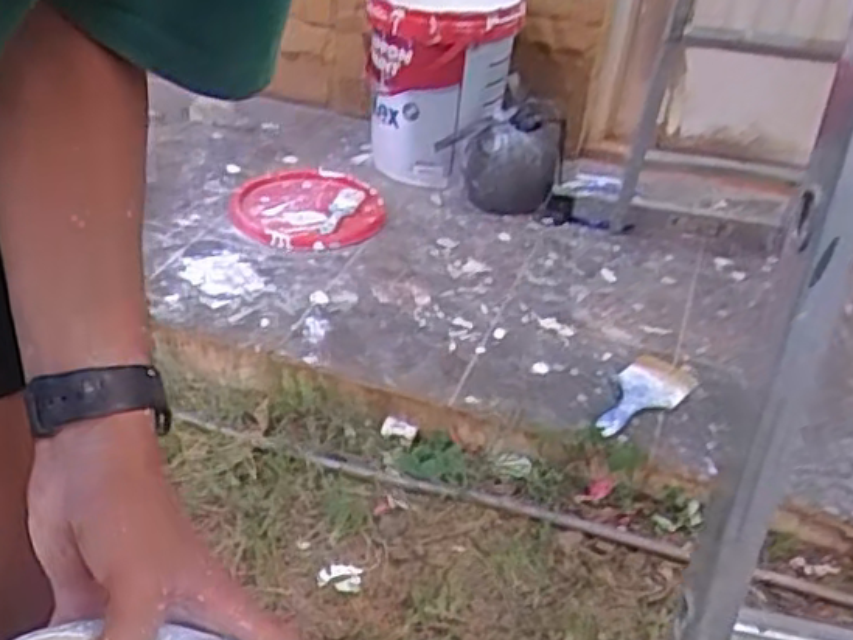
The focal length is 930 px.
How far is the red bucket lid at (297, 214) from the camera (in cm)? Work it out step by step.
Edge pixels: (228, 209), (387, 209)
Actual span across the view ≈ 32.0 cm
Span in the image = 387 - 228 = 159 px
Depth = focal length * actual span / span in the image = 930 * 32.0 / 159 = 187.2 cm
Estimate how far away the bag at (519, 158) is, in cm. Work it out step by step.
Edge pixels: (530, 101), (530, 214)
Actual span across the view ≈ 22.6 cm
Span in the image = 214 - 101 = 113 px
Depth = focal length * actual span / span in the image = 930 * 22.6 / 113 = 186.0 cm
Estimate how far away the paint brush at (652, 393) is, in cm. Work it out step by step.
Edge pixels: (601, 436), (686, 368)
Actual span across the view ≈ 16.7 cm
Span in the image = sqrt((686 - 601)^2 + (436 - 368)^2) = 109 px
Depth = focal length * actual span / span in the image = 930 * 16.7 / 109 = 142.5 cm
